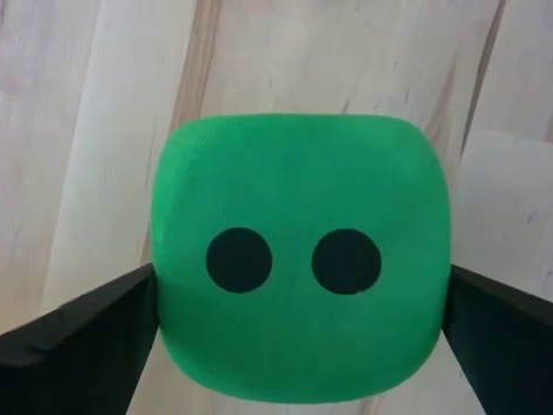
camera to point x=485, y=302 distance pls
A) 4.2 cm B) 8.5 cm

B)

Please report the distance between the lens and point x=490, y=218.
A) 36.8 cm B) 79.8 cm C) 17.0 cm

C)

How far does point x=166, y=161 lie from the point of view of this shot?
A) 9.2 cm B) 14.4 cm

A)

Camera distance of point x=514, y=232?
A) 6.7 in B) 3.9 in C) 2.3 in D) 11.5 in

A)

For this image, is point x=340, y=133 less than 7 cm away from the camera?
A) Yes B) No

B)

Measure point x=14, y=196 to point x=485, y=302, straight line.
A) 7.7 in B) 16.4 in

A)

